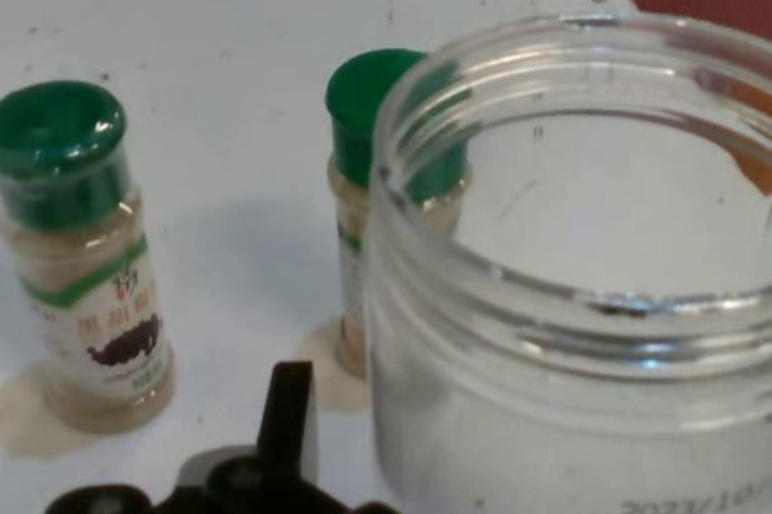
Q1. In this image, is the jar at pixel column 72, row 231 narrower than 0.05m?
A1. yes

